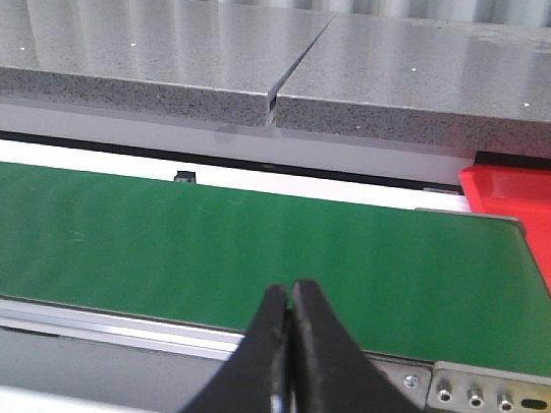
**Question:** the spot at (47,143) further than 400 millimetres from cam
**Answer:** Yes

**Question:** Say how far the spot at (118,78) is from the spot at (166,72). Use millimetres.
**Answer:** 54

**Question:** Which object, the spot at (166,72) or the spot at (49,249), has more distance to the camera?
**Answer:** spot at (166,72)

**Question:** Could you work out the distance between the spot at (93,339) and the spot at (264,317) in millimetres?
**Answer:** 213

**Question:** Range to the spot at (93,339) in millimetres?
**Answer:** 281

